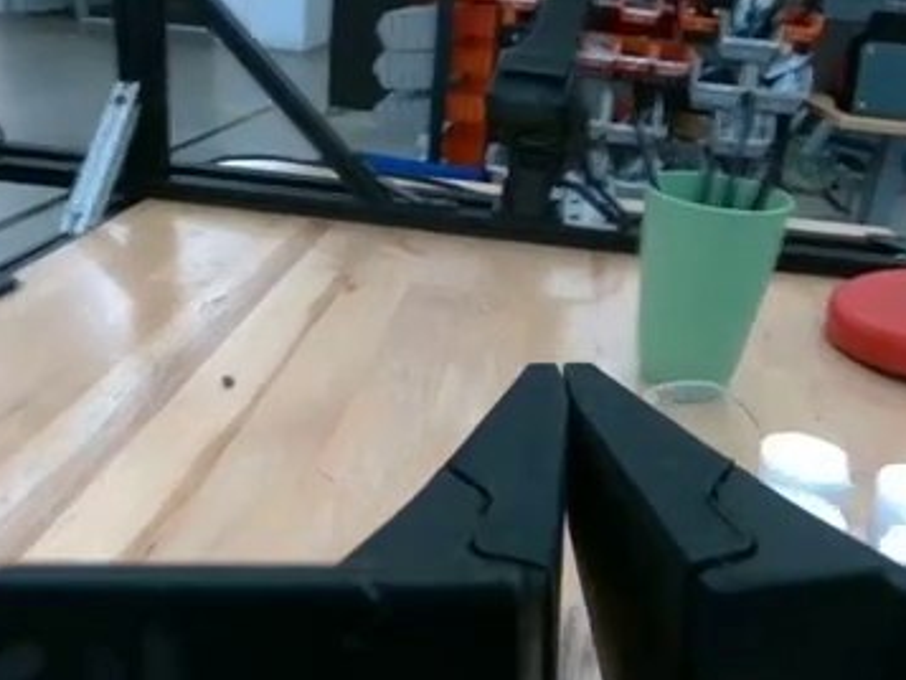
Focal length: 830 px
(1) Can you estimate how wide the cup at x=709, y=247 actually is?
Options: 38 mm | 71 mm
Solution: 71 mm
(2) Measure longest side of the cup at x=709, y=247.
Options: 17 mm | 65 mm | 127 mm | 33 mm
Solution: 127 mm
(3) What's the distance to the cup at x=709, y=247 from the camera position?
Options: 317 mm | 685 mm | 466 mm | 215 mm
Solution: 466 mm
